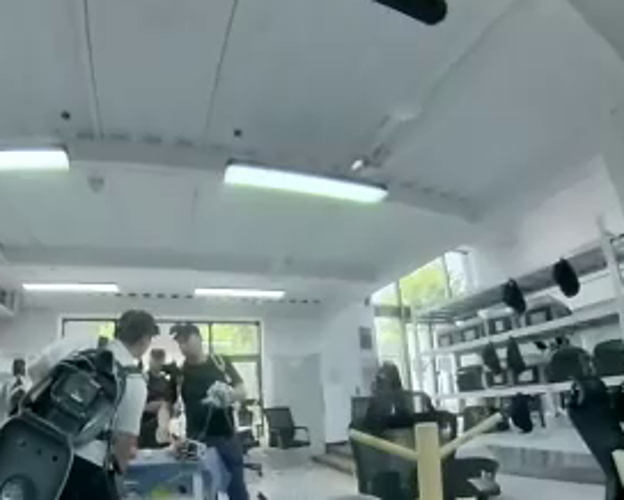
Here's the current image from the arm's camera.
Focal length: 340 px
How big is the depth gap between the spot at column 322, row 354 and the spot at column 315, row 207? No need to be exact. About 2.3 m
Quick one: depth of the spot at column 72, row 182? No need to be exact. About 2.9 m
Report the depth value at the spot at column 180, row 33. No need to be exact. About 1.8 m
